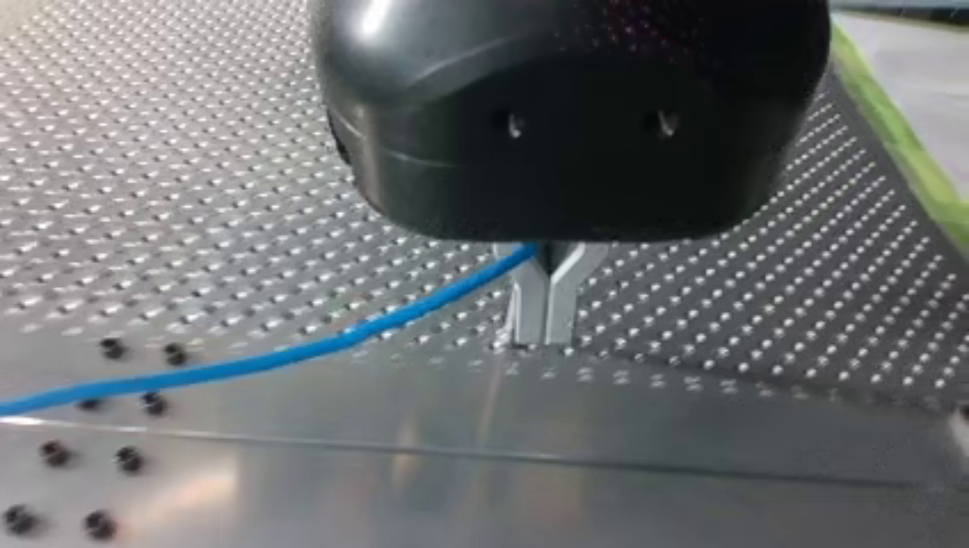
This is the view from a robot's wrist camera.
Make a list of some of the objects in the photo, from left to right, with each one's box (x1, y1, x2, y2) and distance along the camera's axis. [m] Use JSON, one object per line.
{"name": "black screw", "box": [2, 505, 37, 534], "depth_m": 0.272}
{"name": "black screw", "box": [39, 441, 71, 468], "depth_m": 0.291}
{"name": "black screw", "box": [98, 338, 126, 358], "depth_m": 0.334}
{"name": "black screw", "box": [114, 445, 144, 475], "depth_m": 0.293}
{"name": "black screw", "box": [139, 393, 167, 416], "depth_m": 0.315}
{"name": "black screw", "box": [162, 342, 187, 368], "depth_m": 0.336}

